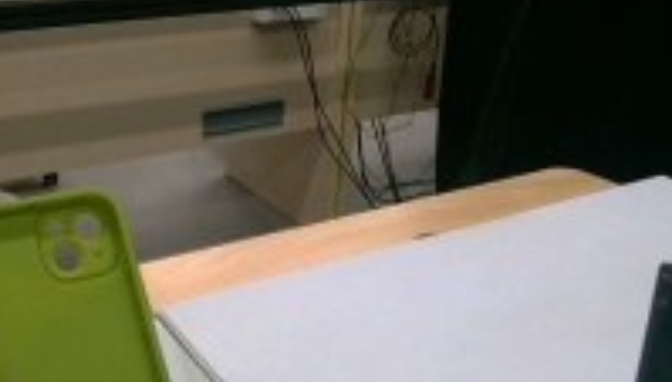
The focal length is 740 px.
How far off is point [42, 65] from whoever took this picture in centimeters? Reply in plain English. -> The distance between the lens and point [42, 65] is 137.6 cm.
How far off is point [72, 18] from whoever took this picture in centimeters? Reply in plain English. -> The distance between the lens and point [72, 18] is 106.9 cm.
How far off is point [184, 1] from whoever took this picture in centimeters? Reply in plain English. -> The distance between the lens and point [184, 1] is 116.3 cm.
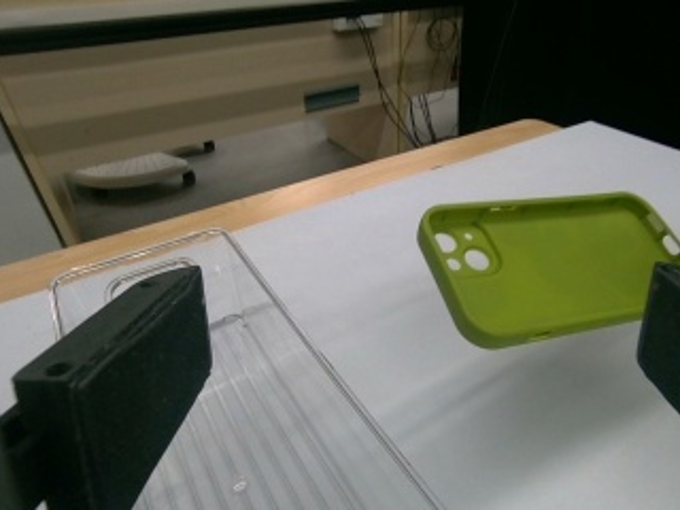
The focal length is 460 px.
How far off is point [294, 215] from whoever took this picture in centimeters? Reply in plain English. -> The distance between the lens and point [294, 215] is 46.0 cm.
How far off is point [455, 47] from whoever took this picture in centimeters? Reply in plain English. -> The distance between the lens and point [455, 47] is 170.0 cm.
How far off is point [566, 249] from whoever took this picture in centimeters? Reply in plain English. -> The distance between the lens and point [566, 249] is 23.8 cm.
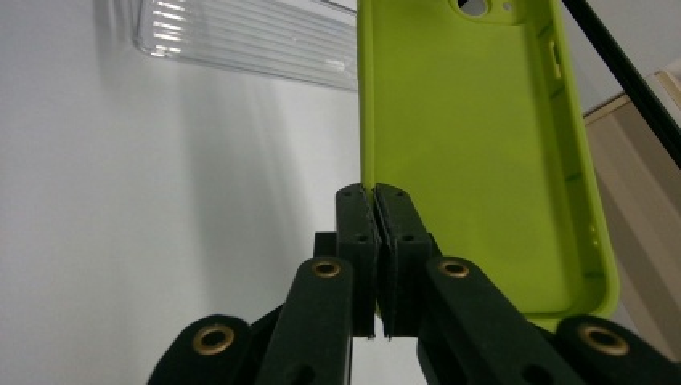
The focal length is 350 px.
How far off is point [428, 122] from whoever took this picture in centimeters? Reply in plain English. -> The distance between the lens and point [428, 122] is 13.2 cm.
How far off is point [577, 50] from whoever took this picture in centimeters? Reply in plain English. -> The distance between the lens and point [577, 50] is 121.7 cm.
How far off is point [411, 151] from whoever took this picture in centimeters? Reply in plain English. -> The distance between the lens and point [411, 151] is 12.5 cm.
